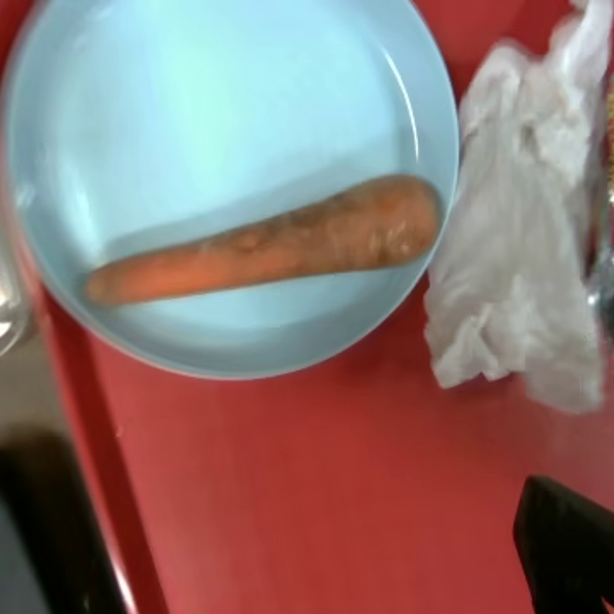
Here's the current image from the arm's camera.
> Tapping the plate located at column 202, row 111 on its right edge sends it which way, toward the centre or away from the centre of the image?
away from the centre
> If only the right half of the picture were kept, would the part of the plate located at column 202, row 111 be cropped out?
yes
